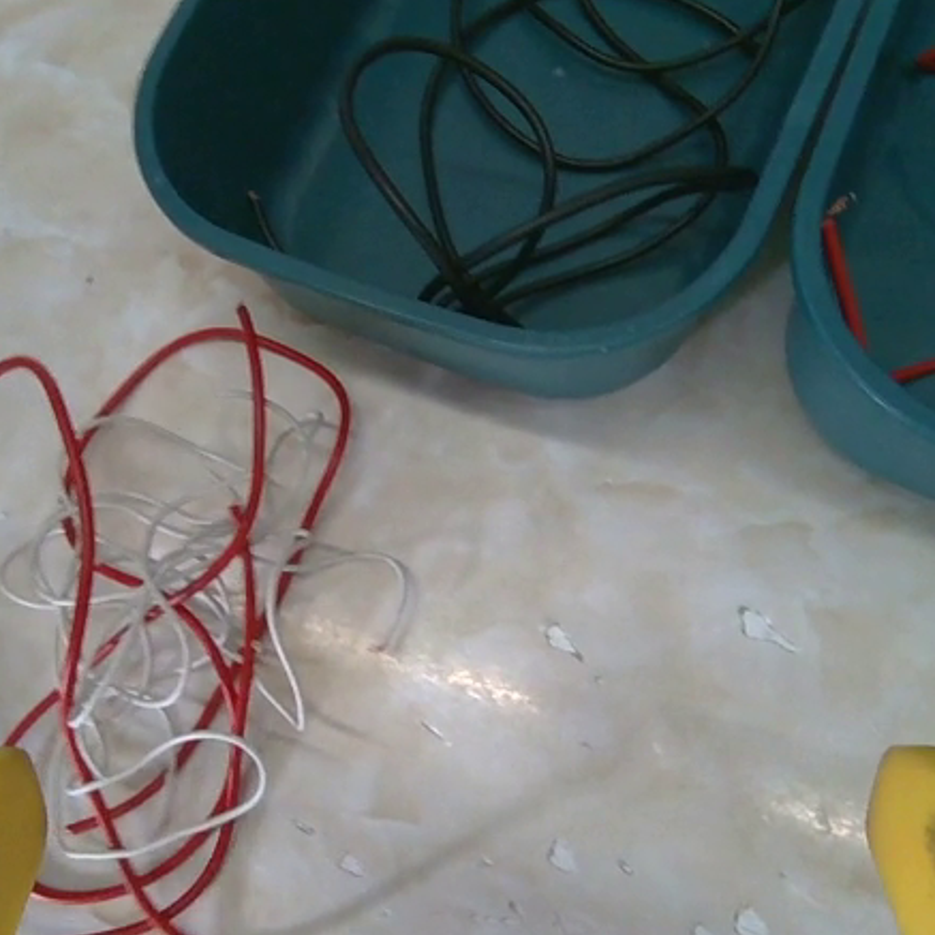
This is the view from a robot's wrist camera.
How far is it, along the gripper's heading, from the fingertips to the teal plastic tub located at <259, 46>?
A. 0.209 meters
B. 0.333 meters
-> A. 0.209 meters
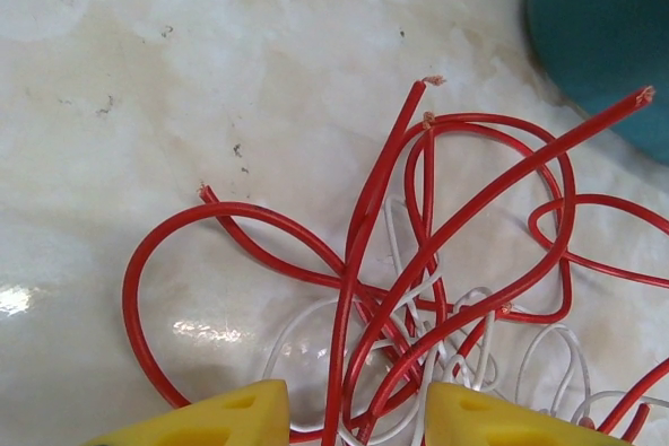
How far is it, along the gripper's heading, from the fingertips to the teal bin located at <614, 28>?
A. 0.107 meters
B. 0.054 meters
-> A. 0.107 meters
